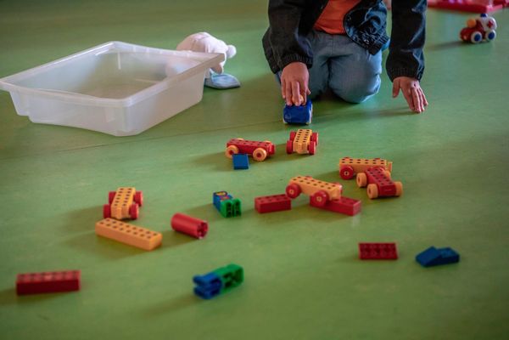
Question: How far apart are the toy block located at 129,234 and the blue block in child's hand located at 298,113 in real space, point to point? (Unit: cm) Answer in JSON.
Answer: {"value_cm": 67.5}

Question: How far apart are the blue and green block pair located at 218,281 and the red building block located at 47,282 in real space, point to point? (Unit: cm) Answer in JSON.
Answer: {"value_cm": 26.3}

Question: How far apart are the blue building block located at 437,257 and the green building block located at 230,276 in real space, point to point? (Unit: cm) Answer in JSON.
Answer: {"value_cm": 33.2}

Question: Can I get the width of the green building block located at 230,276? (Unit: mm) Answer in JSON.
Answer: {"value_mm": 37}

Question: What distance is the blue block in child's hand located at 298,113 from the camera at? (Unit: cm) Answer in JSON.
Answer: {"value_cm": 225.4}

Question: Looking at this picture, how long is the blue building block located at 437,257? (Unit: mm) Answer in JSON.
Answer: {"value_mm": 69}

